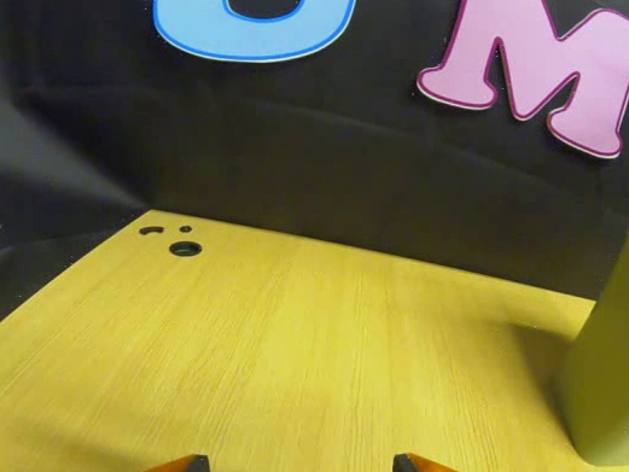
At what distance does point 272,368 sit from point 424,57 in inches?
19.61

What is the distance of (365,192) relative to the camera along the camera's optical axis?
612 mm

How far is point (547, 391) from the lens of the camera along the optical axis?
15.22 inches

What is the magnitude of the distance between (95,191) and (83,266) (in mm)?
206

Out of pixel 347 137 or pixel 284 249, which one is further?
pixel 284 249

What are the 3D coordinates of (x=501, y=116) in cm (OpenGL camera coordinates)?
(27.1, 20.8, -49.8)

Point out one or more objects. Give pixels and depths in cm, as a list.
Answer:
- wooden desktop (271,354): 39.7 cm

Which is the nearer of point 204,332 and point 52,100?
point 204,332

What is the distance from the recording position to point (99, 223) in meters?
0.667

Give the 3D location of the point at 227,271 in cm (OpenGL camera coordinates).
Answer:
(-13.0, -5.8, -56.5)

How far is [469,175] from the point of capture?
1.843 ft

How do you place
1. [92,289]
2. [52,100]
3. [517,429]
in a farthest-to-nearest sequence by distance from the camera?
[52,100]
[92,289]
[517,429]

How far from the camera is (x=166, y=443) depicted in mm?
256

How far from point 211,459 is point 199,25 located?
0.607m

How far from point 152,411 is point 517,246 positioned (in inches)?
24.35

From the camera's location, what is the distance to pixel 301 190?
62.7 centimetres

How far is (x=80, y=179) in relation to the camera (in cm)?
61.5

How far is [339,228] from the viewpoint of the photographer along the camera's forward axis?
658 millimetres
